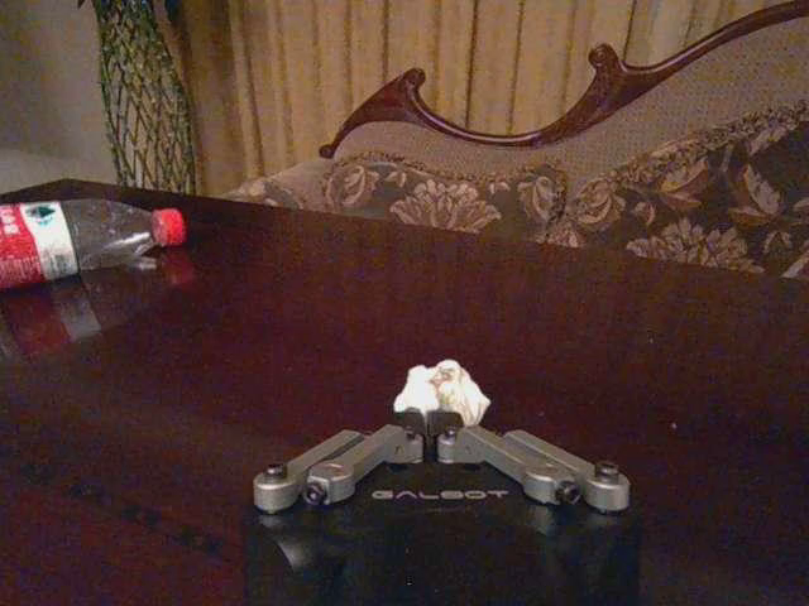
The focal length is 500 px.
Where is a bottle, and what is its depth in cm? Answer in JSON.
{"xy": [52, 240], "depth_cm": 36.7}
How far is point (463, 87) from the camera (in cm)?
203.5
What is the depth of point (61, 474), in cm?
22.3
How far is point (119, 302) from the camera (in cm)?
36.1
